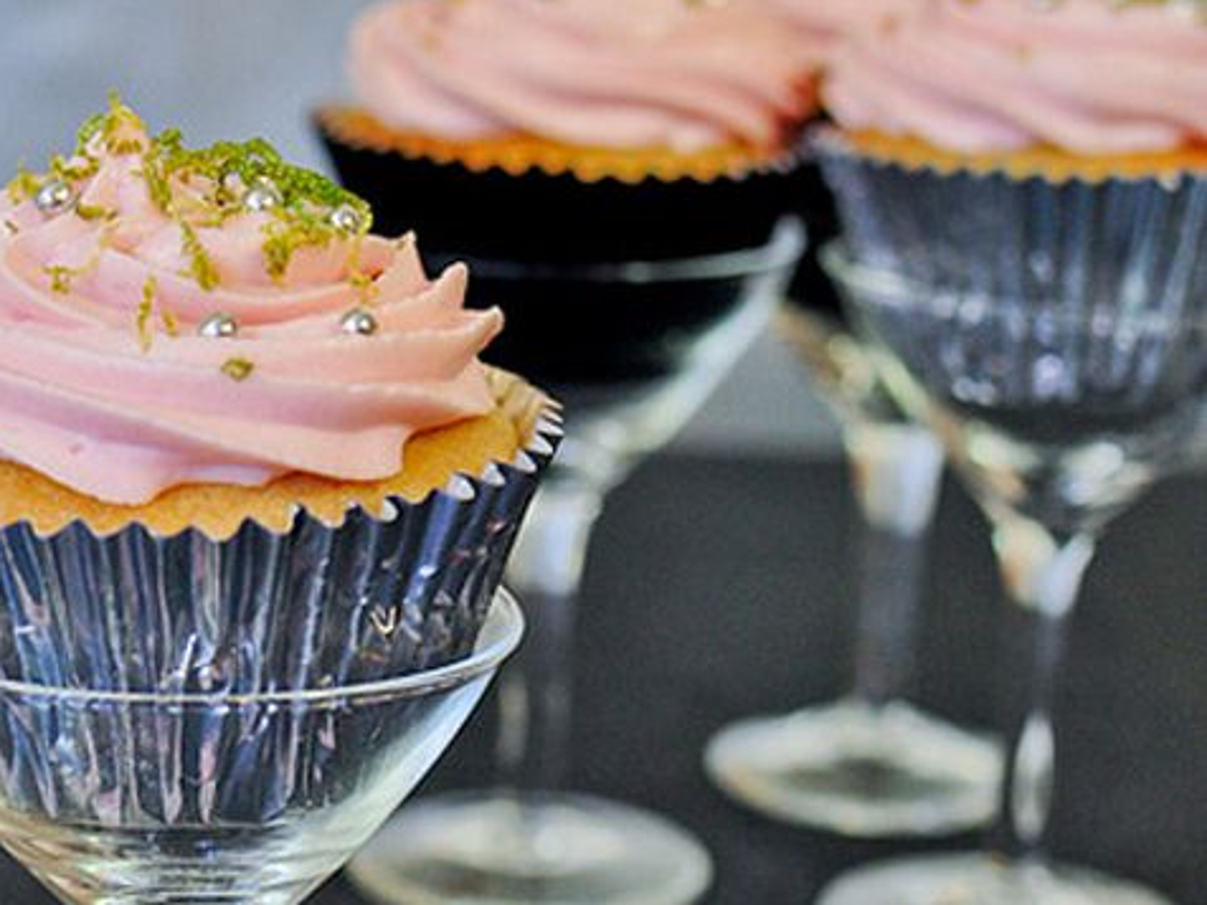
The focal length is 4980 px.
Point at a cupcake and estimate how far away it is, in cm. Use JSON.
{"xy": [178, 432], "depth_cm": 52.1}
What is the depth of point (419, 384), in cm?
54.1
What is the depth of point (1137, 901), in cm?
79.6
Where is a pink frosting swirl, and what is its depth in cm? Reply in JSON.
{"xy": [168, 330], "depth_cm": 53.2}
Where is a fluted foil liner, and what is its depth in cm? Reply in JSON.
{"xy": [181, 584], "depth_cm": 51.7}
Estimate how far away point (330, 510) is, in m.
0.52
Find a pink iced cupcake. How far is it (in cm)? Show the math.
Location: (571, 105)
Opposite edges: (323, 110), (810, 110)
Span in pixels = 810 − 323 = 487 px
Actual span ≈ 7.8 cm
Distance from the camera = focal length × actual span ÷ span in pixels = 4980 × 7.8 ÷ 487 = 79.8 cm
